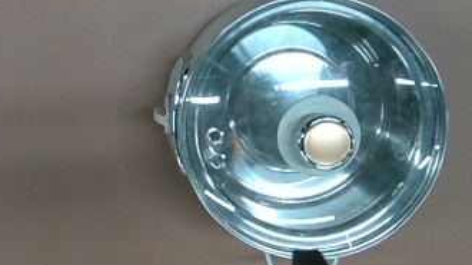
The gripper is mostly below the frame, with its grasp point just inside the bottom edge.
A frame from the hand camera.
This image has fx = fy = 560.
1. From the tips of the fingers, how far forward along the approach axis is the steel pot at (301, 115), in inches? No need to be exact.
roughly 12 in
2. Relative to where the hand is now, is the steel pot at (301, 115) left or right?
right
